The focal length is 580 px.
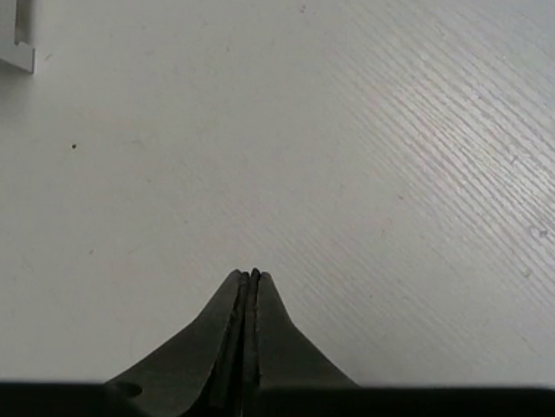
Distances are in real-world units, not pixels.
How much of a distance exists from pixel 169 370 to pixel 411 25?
0.950ft

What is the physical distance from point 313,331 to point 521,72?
180 mm

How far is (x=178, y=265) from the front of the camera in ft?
1.179

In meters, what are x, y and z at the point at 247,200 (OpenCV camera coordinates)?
(-0.018, -0.005, 0.349)

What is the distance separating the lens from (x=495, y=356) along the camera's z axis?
0.295m

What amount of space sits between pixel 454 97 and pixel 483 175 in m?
0.046

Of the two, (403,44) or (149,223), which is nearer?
(403,44)

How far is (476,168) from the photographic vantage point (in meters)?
0.308

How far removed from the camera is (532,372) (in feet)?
0.946

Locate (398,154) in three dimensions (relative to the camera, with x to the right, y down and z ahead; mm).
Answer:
(68, -30, 322)

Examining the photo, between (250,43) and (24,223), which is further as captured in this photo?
(24,223)

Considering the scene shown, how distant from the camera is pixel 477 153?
1.013 feet

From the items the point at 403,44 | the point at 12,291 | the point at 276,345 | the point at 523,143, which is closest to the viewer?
the point at 276,345

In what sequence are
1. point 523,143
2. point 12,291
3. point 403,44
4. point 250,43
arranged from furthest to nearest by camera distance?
1. point 12,291
2. point 250,43
3. point 403,44
4. point 523,143

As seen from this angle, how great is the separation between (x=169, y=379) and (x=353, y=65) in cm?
28.4

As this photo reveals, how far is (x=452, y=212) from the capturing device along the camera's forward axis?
31.0 centimetres

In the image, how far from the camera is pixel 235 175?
35.3cm

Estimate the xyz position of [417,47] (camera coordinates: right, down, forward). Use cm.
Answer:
(7.9, -9.0, 32.5)

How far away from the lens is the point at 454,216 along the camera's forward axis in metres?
0.309

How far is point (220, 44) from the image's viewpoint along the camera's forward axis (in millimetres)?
366

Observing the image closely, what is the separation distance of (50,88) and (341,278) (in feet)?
0.807

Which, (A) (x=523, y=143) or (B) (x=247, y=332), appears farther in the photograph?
(A) (x=523, y=143)

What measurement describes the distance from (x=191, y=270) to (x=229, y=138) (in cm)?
8.5
